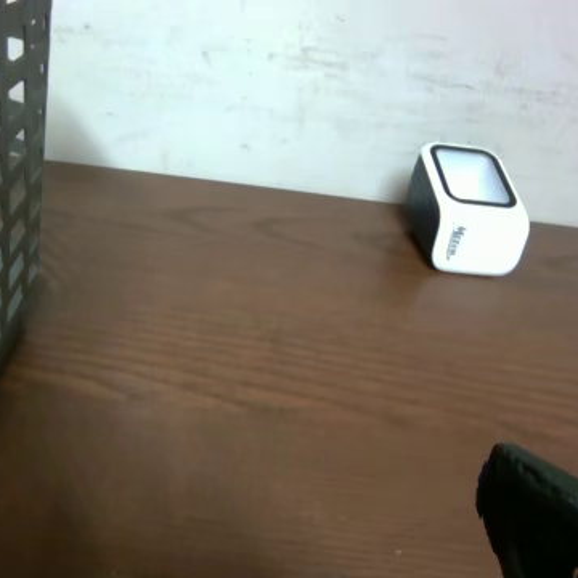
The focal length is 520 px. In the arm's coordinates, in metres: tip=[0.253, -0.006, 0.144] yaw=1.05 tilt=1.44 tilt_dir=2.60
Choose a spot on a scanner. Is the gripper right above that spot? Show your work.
Scanner: pixel (471, 209)
Going straight down, the gripper lands: below the image
Error right in the image ≈ 0.232 m
Error up in the image ≈ 0.365 m
Image right, in the arm's axes = (cos(yaw), sin(yaw)) = (cos(1.05), sin(1.05)) = (0.498, 0.867)
Image up, in the arm's axes = (-sin(yaw), cos(yaw)) = (-0.867, 0.498)
Move = error right · image right + error up · image up = 0.232 · (0.498, 0.867) + 0.365 · (-0.867, 0.498) = (-0.201, 0.383) m
New position = tip + move = (0.253, -0.006) + (-0.201, 0.383) = (0.052, 0.377) m
Length of the move = √((-0.201)² + 0.383²) = 0.433 m
Lined up (within 0.02 m)? 0.433 ≥ 0.02, so no
